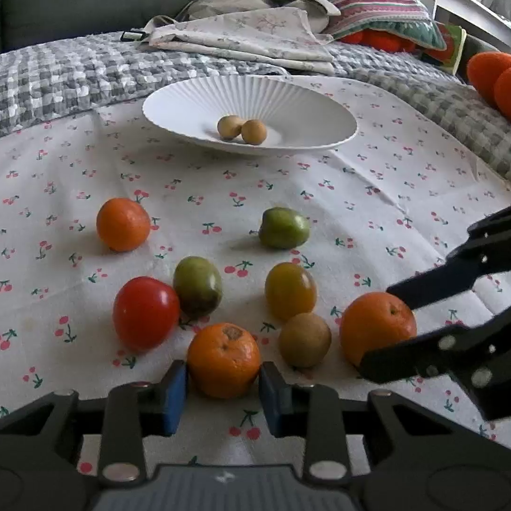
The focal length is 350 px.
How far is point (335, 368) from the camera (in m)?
0.176
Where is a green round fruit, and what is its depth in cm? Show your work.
Position in the image: (198, 287)
Edge pixels: (188, 257), (208, 314)
Apparent span = √((208 − 188)² + (314 − 257)²) = 60 px
True span ≈ 3.4 cm
Distance = focal length × true span ÷ apparent span = 350 × 3.4 ÷ 60 = 19.8 cm
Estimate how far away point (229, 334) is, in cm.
16.0
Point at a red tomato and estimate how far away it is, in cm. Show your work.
Position in the image: (146, 306)
Edge pixels: (122, 342), (165, 283)
Apparent span = √((165 − 122)² + (342 − 283)²) = 73 px
True span ≈ 3.6 cm
Distance = focal length × true span ÷ apparent span = 350 × 3.6 ÷ 73 = 17.3 cm
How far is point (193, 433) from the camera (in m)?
0.152
